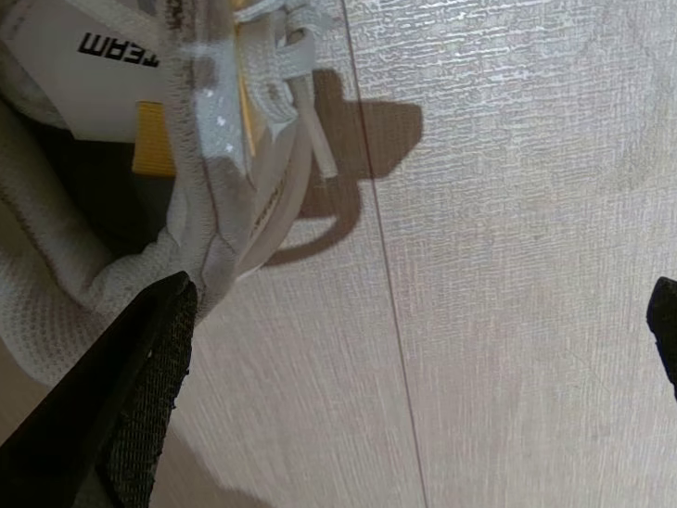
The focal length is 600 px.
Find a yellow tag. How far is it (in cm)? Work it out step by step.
Location: (152, 146)
Edge pixels: (153, 175), (159, 103)
Size in the image = √((159 - 153)² + (175 - 103)²) = 72 px
Real size ≈ 1.8 cm
Depth = focal length × real size / size in the image = 600 × 1.8 / 72 = 15.0 cm
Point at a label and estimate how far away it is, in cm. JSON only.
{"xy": [95, 71], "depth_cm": 13.0}
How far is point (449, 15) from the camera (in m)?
0.203
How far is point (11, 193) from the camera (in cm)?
12.9
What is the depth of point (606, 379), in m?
0.300
